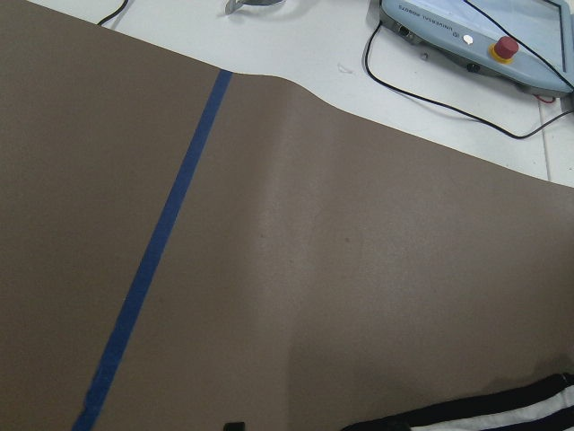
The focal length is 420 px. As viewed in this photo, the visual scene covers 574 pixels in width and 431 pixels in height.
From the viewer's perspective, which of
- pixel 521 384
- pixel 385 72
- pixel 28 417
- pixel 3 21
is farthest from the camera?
pixel 385 72

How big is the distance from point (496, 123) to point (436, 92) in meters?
0.090

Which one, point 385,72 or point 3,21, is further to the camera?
point 385,72

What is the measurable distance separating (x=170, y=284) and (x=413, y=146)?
22.5 cm

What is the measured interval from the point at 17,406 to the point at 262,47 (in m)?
0.442

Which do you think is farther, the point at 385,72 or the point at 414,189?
the point at 385,72

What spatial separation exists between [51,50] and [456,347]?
0.355 metres

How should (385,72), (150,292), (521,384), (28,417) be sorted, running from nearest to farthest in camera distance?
1. (28,417)
2. (150,292)
3. (521,384)
4. (385,72)

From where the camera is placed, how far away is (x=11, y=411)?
0.204 m

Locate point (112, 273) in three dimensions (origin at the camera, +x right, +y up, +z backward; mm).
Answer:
(-103, -33, -246)

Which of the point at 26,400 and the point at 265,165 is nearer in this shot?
the point at 26,400

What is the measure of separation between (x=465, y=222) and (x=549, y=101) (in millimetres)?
404

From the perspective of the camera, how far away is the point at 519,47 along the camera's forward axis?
0.589 meters

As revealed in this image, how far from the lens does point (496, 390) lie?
0.272m

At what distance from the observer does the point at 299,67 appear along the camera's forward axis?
20.09 inches

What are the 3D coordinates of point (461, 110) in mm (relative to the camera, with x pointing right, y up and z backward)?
(229, 141, -548)

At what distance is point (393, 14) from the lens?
0.563 meters

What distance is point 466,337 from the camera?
284 mm

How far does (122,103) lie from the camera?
0.983 ft

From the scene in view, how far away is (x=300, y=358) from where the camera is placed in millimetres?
250

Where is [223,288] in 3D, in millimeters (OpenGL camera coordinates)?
(-39, -44, -258)

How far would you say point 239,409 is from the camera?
23.0 centimetres

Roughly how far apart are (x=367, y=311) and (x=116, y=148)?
200mm
